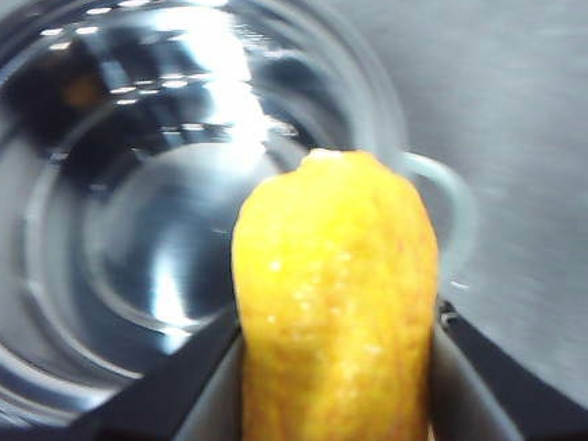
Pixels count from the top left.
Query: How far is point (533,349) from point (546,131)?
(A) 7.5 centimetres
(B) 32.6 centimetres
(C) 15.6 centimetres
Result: C
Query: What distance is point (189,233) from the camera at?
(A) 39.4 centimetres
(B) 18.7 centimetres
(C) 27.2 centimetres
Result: A
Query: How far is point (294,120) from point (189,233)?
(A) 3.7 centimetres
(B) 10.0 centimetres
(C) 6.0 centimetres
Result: B
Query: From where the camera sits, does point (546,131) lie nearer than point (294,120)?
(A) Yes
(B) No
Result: B
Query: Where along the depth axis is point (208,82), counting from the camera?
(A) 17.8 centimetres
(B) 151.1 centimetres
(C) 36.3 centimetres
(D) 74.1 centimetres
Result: C
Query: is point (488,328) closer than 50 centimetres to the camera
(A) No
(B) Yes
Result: B
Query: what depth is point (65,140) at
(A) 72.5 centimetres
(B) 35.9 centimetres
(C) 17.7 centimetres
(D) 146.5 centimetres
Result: B
